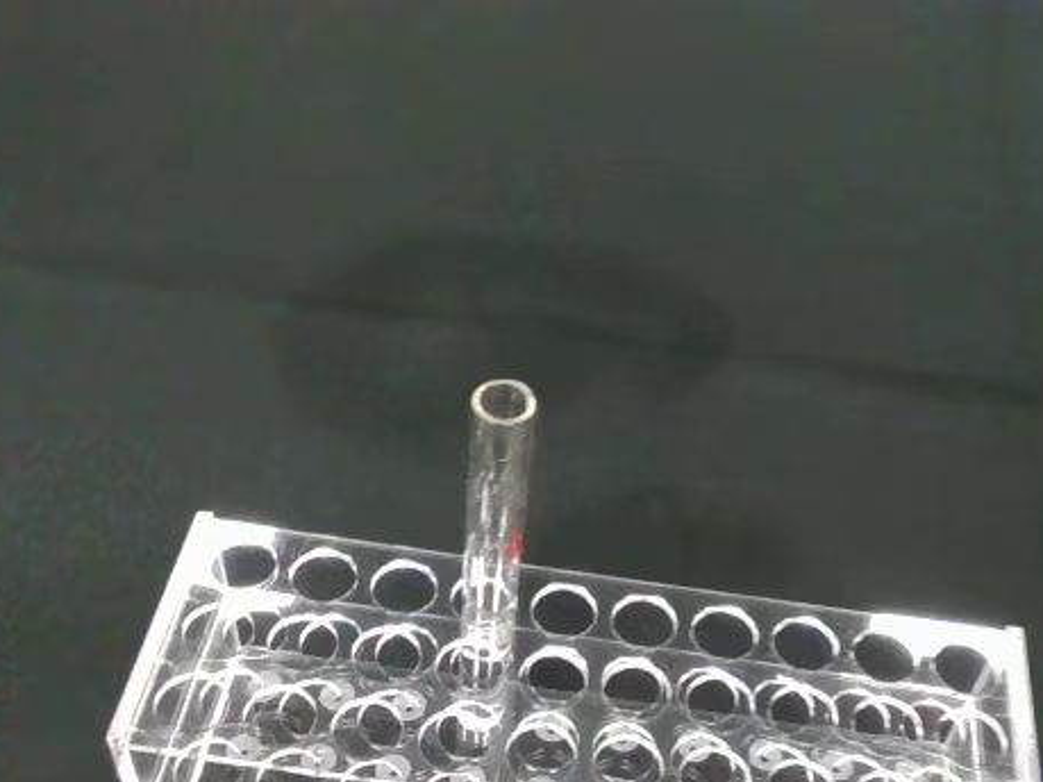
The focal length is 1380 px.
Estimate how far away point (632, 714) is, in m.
0.407
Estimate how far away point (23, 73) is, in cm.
65.9
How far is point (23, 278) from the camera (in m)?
0.573
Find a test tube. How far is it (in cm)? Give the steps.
Pixel: (503, 403)
Edge pixels: (466, 533), (523, 536)
Size in pixels = √((523 - 466)² + (536 - 533)²) = 57 px
Real size ≈ 1.6 cm
Distance from the camera = focal length · real size / size in pixels = 1380 · 1.6 / 57 = 38.7 cm
